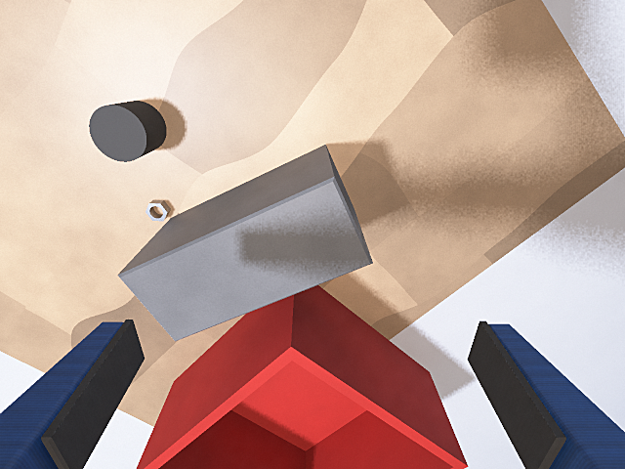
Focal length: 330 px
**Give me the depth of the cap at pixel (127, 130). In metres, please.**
0.179 m.

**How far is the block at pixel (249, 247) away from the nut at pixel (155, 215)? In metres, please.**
0.106 m.

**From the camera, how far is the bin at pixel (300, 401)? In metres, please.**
0.314 m.

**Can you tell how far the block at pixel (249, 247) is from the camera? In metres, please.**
0.159 m.

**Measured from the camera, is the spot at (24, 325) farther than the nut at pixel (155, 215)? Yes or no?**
Yes.

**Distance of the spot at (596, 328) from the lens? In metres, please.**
0.285 m.

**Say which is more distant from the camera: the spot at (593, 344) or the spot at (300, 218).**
The spot at (593, 344).

